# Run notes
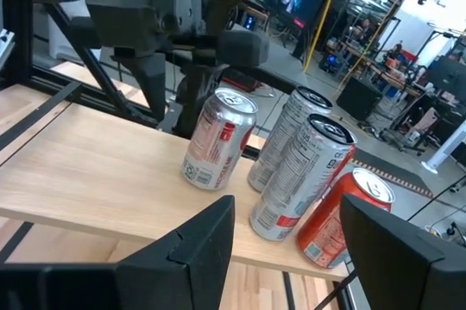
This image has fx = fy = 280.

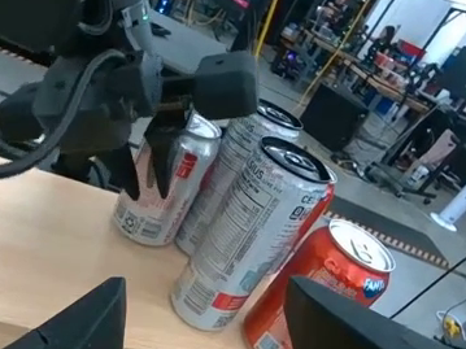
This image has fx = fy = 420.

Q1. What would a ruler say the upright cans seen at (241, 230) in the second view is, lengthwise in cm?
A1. 16.2 cm.

